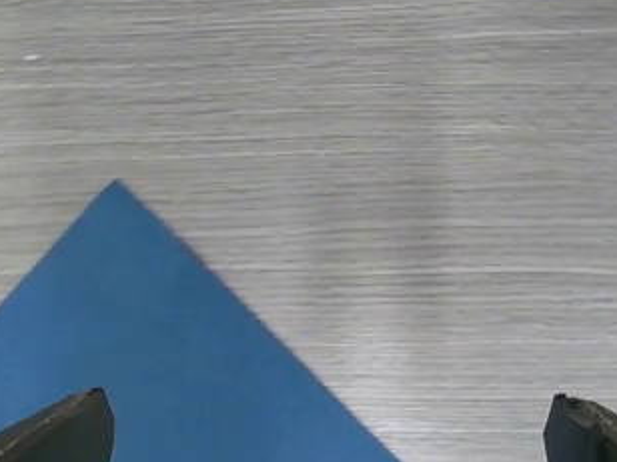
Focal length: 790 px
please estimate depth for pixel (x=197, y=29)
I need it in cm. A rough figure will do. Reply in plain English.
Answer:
32 centimeters from the camera.
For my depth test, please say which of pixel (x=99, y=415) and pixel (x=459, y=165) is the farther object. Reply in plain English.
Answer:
Pixel (x=459, y=165) is further away.
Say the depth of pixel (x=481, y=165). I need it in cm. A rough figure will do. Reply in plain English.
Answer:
About 31 centimeters.
